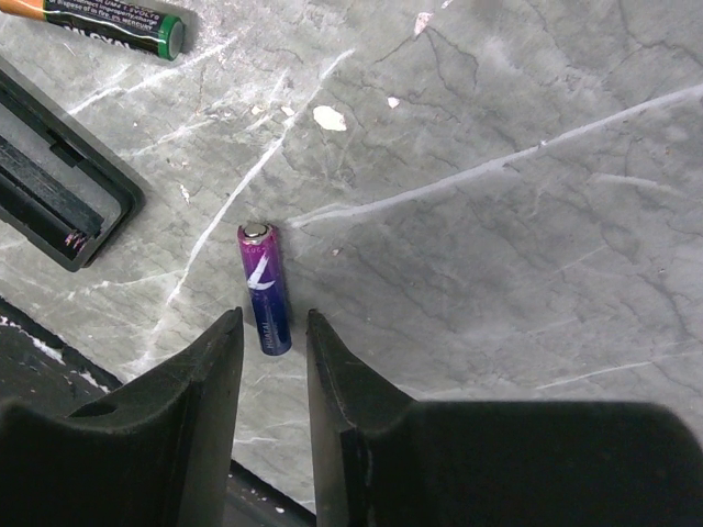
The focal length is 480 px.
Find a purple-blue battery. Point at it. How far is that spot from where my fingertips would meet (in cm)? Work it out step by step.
Where the fingertips would meet: pixel (272, 321), depth ≈ 14.9 cm
Purple-blue battery: pixel (257, 240), depth ≈ 12.8 cm
Forward = object depth − fingertip depth = 12.8 − 14.9 = -2.1 cm
Right of the fingertips ≈ -0.3 cm
Down from the fingertips ≈ -2.4 cm
Straight-line distance = √(forward² + right² + down²) = √((-2.1)² + (-0.3)² + (-2.4)²) = 3.2 cm
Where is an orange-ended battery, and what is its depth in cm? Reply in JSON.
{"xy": [119, 22], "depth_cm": 10.4}
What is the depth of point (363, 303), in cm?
14.4
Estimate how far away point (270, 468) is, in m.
0.202
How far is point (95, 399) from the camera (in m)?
0.198
